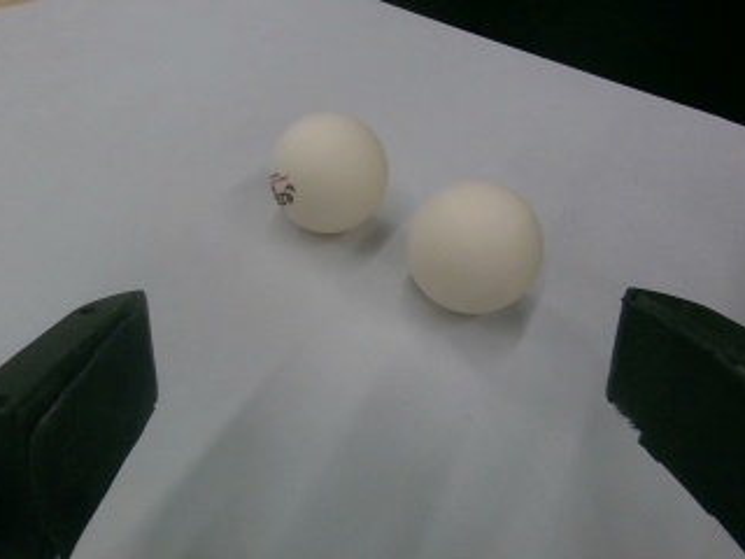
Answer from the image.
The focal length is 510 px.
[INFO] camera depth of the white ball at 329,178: 156 millimeters.
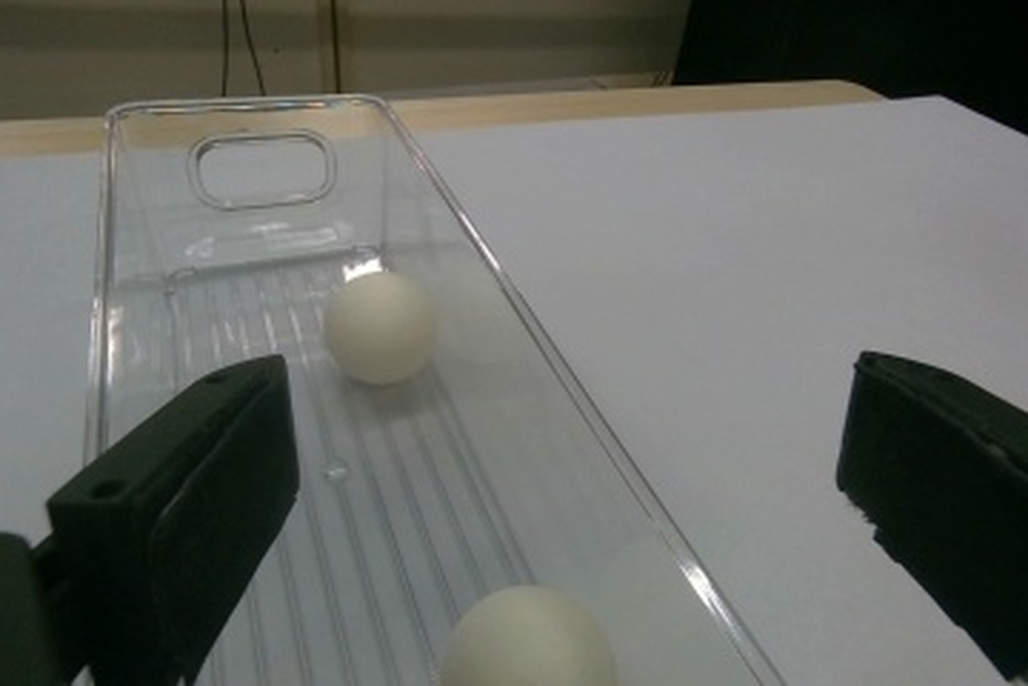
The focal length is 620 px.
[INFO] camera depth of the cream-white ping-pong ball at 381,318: 213 millimeters.
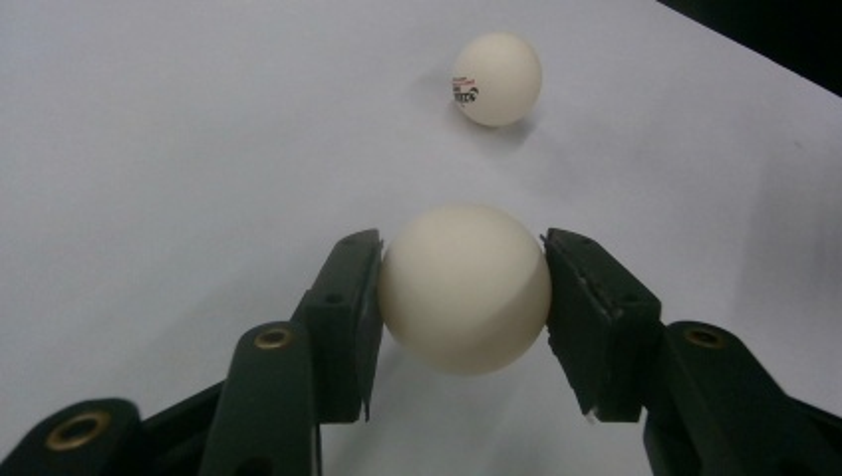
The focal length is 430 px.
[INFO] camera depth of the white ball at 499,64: 177 millimeters.
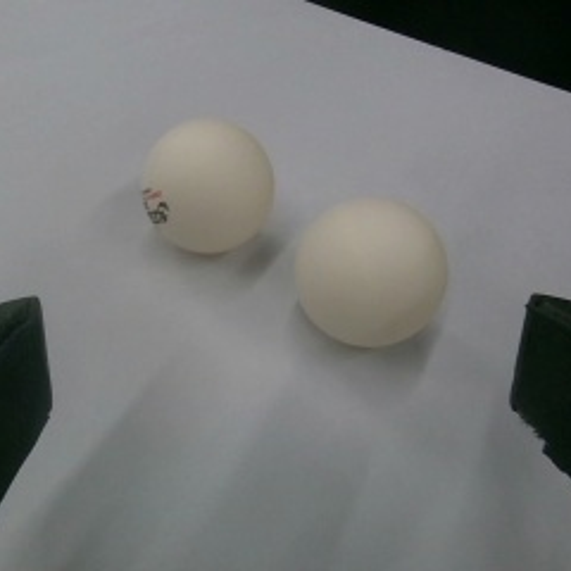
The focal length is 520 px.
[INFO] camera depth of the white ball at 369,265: 123 millimeters.
